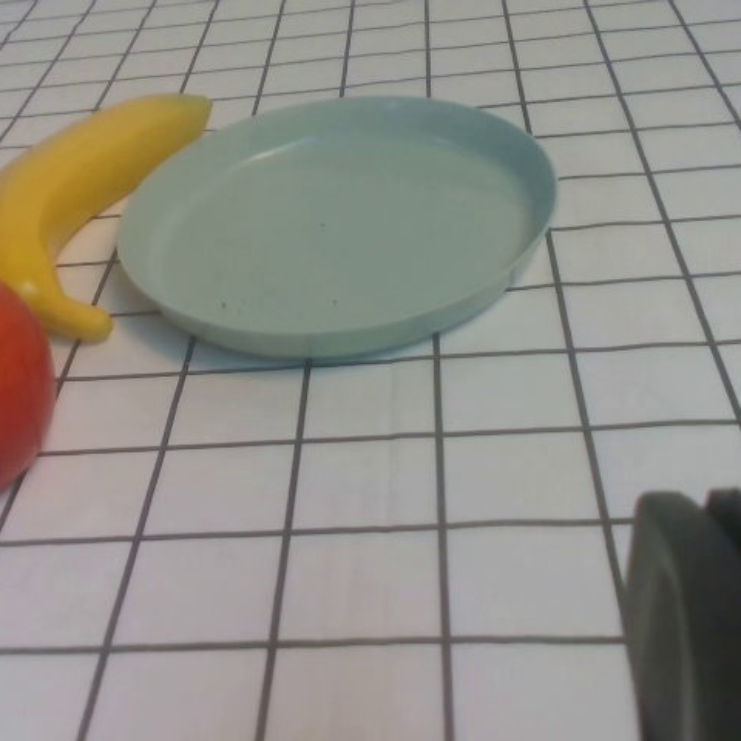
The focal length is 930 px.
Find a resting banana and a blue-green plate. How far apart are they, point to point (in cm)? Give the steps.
Resting banana: at (84, 169), depth ≈ 42.7 cm
Blue-green plate: at (352, 224), depth ≈ 40.9 cm
Difference across the image ≈ 12.5 cm
Depth difference = 42.7 - 40.9 = 1.8 cm
Total distance = √(difference across the image² + depth difference²) = √(12.5² + 1.8²) = 12.6 cm
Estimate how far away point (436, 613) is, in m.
0.262
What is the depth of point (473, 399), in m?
0.324
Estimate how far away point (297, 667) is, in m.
0.255
